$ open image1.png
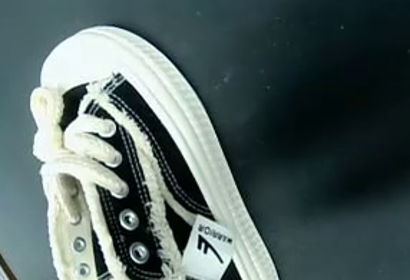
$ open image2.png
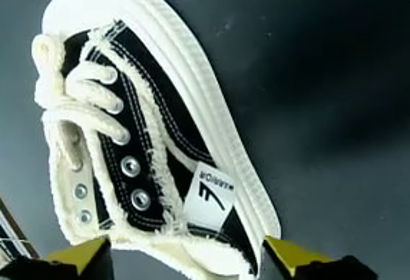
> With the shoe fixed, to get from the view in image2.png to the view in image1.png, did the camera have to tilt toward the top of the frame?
yes
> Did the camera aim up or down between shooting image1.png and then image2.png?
down
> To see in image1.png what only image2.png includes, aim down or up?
down
